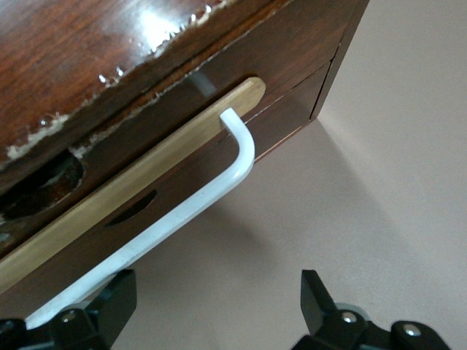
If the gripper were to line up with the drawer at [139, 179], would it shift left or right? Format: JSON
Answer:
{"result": "left"}
